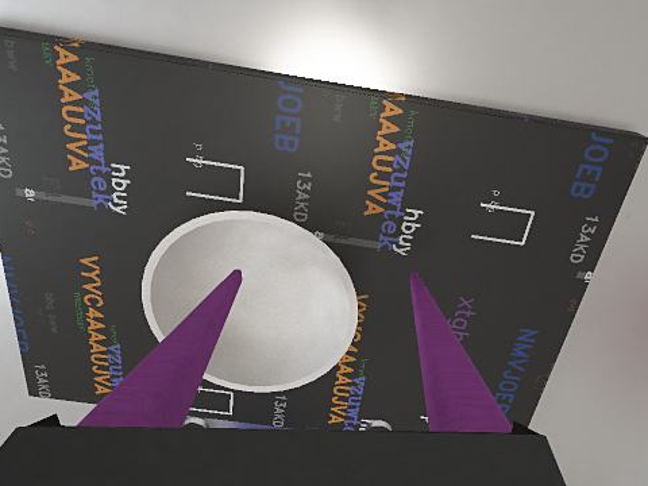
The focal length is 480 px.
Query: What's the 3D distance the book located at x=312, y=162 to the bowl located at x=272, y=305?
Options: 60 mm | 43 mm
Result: 60 mm
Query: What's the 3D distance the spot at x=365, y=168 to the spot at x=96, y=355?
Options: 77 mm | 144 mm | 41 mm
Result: 144 mm
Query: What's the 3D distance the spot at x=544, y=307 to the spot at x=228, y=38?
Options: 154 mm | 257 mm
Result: 154 mm
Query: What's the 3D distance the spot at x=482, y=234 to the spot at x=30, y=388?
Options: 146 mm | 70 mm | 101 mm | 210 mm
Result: 210 mm
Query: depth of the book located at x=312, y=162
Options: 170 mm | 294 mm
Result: 170 mm
